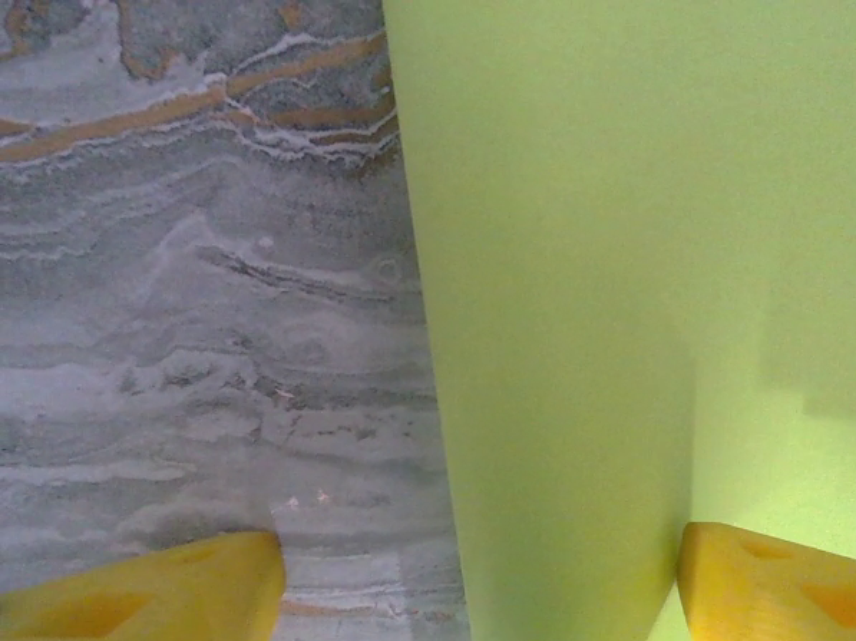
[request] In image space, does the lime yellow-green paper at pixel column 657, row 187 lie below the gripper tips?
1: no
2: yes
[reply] 1
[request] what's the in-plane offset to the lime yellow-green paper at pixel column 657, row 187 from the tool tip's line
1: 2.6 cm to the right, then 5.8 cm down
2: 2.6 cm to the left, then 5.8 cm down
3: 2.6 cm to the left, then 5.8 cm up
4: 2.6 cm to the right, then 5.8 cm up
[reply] 4
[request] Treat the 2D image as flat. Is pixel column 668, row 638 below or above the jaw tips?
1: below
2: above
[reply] 1
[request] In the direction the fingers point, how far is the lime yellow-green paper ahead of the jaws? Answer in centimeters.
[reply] 1.3 cm
